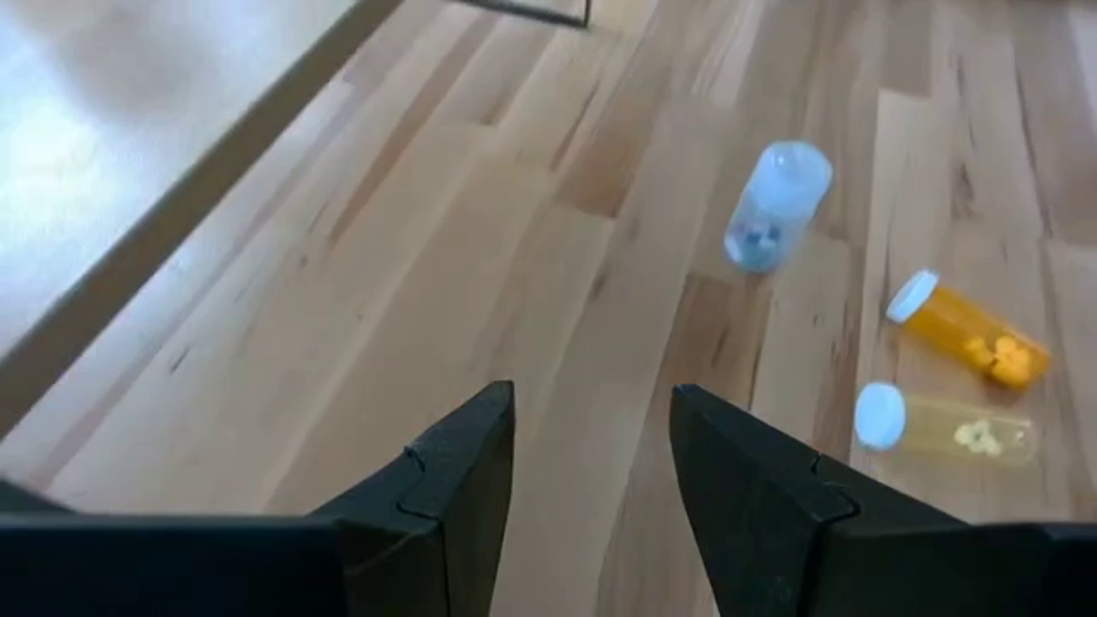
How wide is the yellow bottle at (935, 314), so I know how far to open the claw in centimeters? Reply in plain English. Around 2.4 cm, I'd say.
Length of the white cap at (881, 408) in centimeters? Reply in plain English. Somewhere around 2.8 cm.
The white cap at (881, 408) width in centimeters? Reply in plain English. It measures about 2.0 cm.
